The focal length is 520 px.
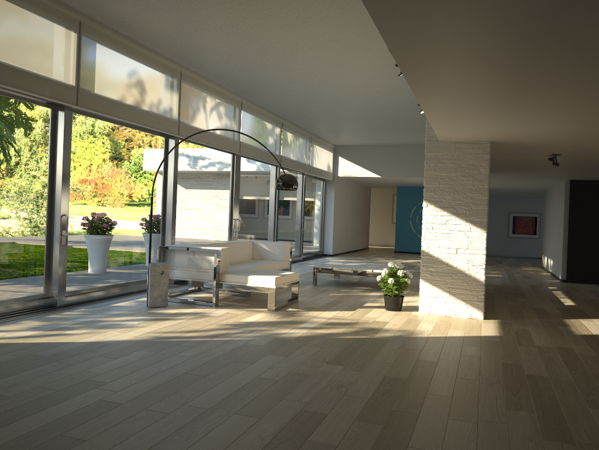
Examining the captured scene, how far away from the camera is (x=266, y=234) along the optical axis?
10255 mm

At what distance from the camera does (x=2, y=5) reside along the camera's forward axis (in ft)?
14.7

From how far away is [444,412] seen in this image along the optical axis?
286 centimetres

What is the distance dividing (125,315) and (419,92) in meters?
3.50

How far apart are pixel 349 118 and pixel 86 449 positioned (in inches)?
347

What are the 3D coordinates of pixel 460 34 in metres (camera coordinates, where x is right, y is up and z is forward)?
(0.78, 0.89, 2.52)

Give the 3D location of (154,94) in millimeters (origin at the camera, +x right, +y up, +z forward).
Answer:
(-1838, 1561, 6559)

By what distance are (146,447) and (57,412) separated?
2.15ft

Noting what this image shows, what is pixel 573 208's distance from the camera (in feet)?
32.4

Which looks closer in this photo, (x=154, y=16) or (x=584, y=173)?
(x=154, y=16)

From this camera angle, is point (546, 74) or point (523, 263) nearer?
point (546, 74)

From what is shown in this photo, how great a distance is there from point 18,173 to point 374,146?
33.4 feet

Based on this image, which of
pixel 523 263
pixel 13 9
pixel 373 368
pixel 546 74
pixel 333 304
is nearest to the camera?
pixel 546 74

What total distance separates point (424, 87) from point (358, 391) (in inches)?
80.0

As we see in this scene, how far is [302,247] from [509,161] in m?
6.01

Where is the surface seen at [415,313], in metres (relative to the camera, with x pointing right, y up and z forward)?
(1.33, -1.08, 5.93)

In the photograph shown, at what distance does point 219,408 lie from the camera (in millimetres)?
2778

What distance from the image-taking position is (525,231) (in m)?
16.8

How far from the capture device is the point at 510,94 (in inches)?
142

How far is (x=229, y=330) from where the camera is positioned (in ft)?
15.3

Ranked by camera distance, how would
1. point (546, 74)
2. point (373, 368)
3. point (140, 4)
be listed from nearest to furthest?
point (546, 74) → point (373, 368) → point (140, 4)

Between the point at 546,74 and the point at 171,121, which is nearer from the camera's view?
the point at 546,74

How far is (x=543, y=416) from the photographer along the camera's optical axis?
2853 mm
